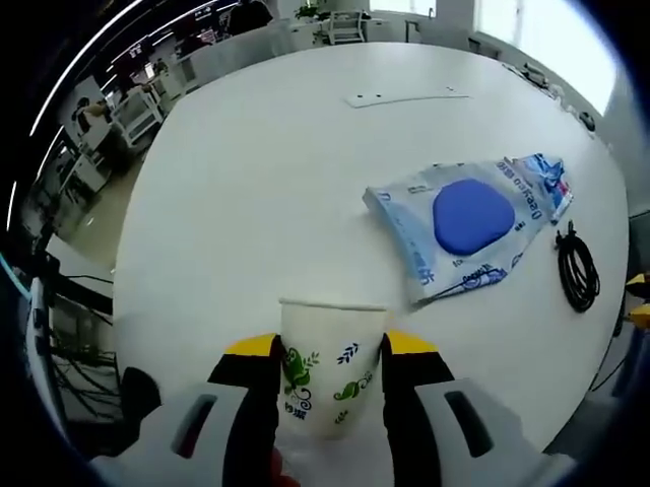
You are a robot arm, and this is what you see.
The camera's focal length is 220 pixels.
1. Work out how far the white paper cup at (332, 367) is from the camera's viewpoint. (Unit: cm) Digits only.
8.5
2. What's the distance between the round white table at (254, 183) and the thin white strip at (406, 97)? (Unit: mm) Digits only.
304
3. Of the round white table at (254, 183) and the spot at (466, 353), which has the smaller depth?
spot at (466, 353)
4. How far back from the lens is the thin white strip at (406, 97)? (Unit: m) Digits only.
0.306
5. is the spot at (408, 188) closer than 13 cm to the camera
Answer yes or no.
No.
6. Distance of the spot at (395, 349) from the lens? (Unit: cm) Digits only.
8.6
